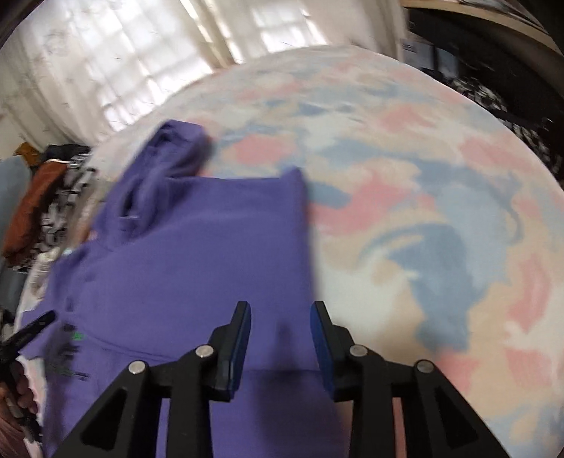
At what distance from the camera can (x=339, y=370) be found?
0.220 ft

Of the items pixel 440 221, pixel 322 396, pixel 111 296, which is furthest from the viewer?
pixel 111 296

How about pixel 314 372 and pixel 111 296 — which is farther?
pixel 111 296

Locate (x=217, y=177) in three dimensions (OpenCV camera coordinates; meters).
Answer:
(-0.093, -0.077, 0.322)

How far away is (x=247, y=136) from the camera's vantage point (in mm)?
368

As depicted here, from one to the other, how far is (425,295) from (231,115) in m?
0.478

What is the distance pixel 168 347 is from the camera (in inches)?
6.73

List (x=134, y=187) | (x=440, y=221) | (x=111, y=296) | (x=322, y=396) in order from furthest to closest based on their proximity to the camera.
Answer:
1. (x=134, y=187)
2. (x=111, y=296)
3. (x=440, y=221)
4. (x=322, y=396)

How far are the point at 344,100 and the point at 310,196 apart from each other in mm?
242

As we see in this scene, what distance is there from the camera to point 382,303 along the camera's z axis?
159mm

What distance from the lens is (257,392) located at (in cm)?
13.2

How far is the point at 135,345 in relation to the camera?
180mm

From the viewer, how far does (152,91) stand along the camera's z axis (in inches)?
37.49

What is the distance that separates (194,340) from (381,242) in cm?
18.5

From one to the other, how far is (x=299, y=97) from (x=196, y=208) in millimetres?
308

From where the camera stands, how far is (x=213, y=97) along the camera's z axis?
594 mm

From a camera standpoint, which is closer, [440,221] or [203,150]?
[440,221]

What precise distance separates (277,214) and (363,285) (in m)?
0.104

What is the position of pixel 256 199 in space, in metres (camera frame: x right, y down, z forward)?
(-0.028, -0.033, 0.252)

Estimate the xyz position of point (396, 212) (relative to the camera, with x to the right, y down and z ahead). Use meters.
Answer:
(0.111, -0.018, 0.203)

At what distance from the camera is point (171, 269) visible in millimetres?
228

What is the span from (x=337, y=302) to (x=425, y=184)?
0.518ft

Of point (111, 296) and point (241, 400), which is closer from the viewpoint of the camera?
point (241, 400)
